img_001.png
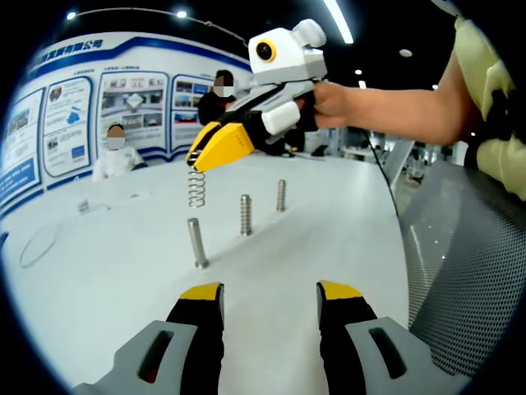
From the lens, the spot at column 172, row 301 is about 12.7cm away.
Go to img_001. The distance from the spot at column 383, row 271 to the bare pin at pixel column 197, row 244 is 21.8cm.
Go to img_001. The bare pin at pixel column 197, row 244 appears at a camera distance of 16.4cm.
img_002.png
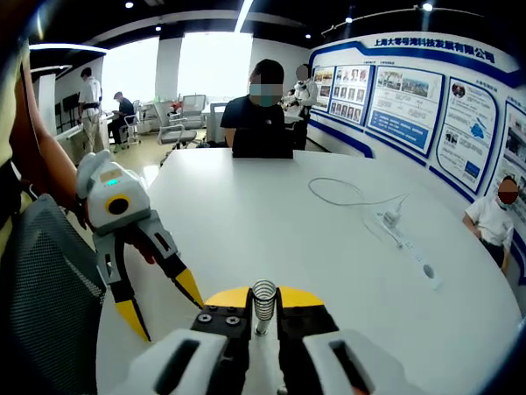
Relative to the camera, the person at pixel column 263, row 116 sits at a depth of 98.5cm.
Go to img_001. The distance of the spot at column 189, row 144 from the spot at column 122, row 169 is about 118.8cm.
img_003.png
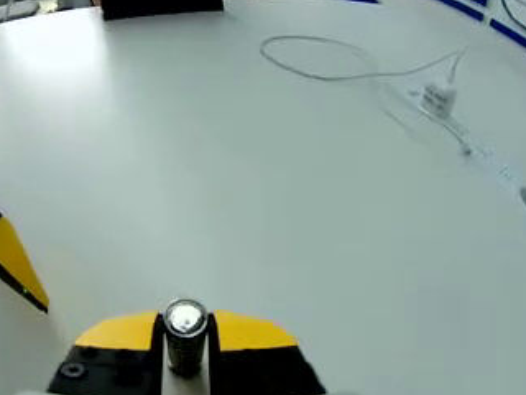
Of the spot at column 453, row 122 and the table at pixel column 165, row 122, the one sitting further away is the spot at column 453, row 122.
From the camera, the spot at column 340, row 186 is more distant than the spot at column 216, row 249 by 6.0cm.
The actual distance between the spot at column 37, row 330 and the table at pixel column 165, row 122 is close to 20.6cm.
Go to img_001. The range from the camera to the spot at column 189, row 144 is 225.2cm.
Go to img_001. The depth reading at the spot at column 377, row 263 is 18.0cm.
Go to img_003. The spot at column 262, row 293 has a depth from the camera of 19.2cm.
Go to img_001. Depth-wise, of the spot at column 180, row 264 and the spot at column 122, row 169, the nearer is the spot at column 180, row 264.
